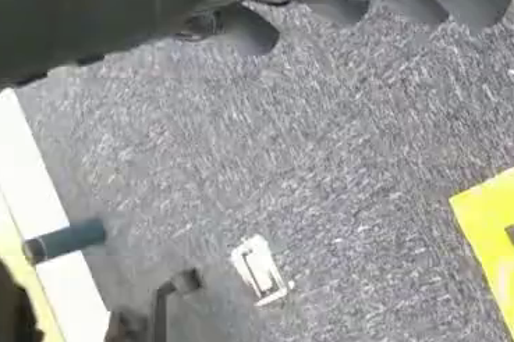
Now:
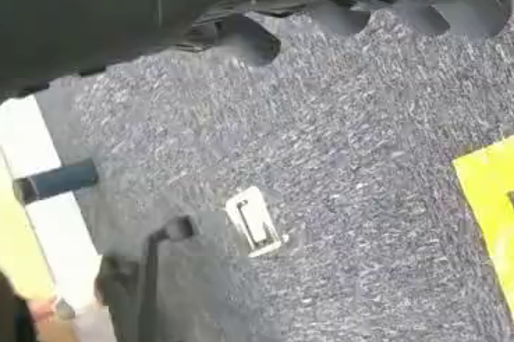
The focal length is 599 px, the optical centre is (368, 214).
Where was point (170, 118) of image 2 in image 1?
[174, 173]
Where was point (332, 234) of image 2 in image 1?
[336, 278]
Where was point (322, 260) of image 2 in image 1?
[328, 305]
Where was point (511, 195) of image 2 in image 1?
[509, 229]
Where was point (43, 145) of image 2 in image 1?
[52, 206]
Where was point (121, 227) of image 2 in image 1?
[130, 283]
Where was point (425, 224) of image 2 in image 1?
[426, 263]
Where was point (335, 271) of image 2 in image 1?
[341, 315]
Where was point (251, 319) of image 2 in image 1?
out of view
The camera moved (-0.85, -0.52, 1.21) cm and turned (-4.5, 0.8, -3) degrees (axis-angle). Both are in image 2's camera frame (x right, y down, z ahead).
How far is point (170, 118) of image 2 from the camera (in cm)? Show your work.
Same point in image 1: (174, 173)
Lens distortion: small
With the camera's turn undone = (174, 173) rotated by (4.5, -0.8, 3) degrees = (167, 115)
Shift in x = 167 − 170 = -3 px, too small to triangulate
Depth ≈ 77.9 cm
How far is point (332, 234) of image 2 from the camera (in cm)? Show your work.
Same point in image 1: (336, 278)
Lens distortion: small
With the camera's turn undone = (336, 278) rotated by (4.5, -0.8, 3) degrees = (326, 229)
Shift in x = 326 − 332 = -6 px, too small to triangulate
Depth ≈ 67.9 cm
